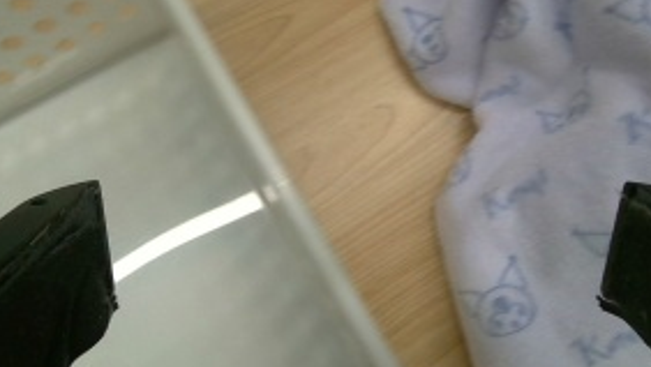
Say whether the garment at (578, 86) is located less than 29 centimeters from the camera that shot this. Yes.
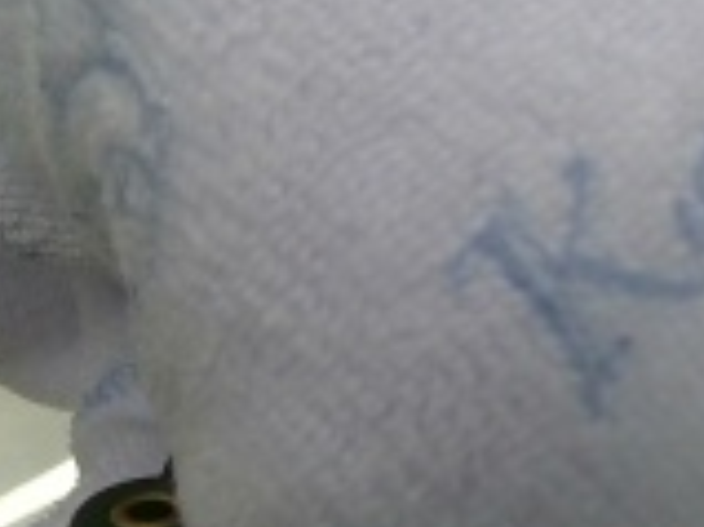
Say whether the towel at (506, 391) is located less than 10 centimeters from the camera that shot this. Yes.
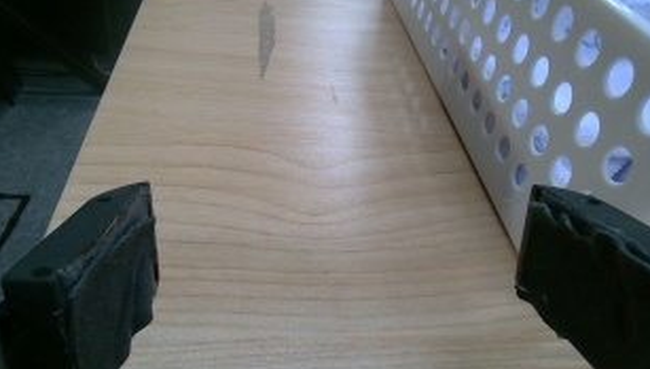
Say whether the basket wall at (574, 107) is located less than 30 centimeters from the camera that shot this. Yes.
